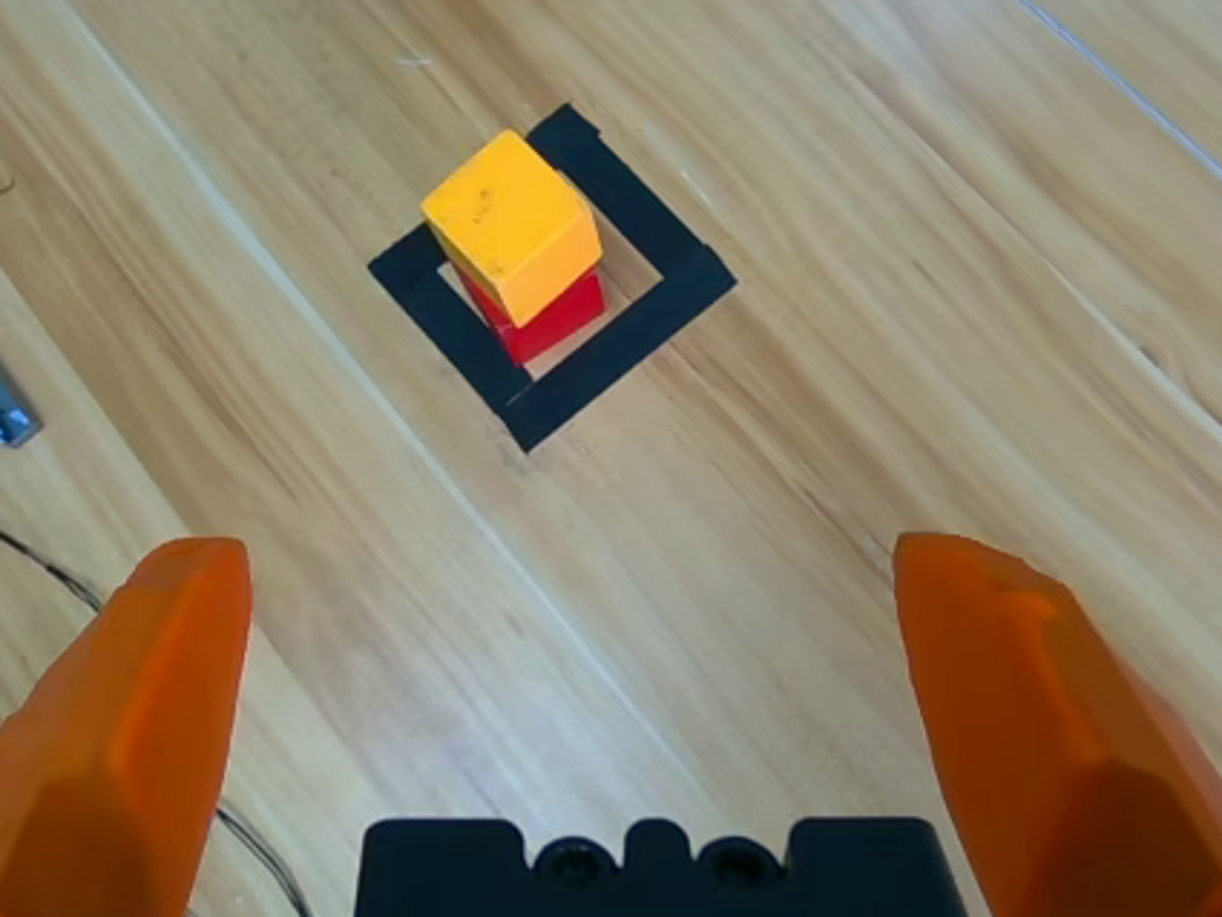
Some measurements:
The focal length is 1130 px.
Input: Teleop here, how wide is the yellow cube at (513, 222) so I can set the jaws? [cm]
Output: 5.1 cm.
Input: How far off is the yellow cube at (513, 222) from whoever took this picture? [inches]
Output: 13.9 in.
